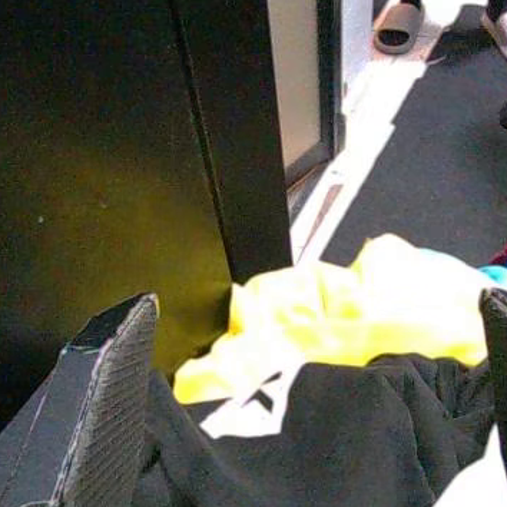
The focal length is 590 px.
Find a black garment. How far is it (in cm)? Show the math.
Pixel: (375, 438)
Endpoints: (173, 481), (480, 454)
Span in the image = √((480 − 173)² + (481 − 454)²) = 308 px
Actual span ≈ 10.9 cm
Distance from the camera = focal length × actual span ÷ span in the image = 590 × 10.9 ÷ 308 = 20.9 cm
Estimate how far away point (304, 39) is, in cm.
100.5
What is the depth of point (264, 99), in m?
0.380
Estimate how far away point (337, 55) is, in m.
1.072
